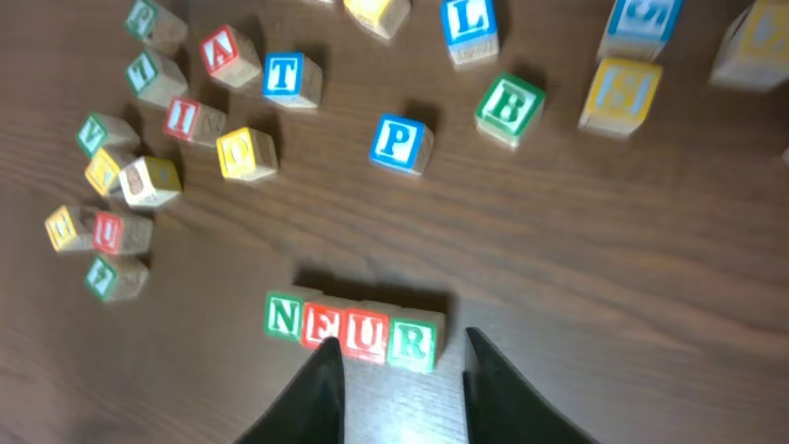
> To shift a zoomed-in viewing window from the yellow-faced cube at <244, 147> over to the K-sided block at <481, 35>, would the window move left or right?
Right.
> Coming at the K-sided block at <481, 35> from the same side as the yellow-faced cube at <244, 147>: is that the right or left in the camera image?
Left.
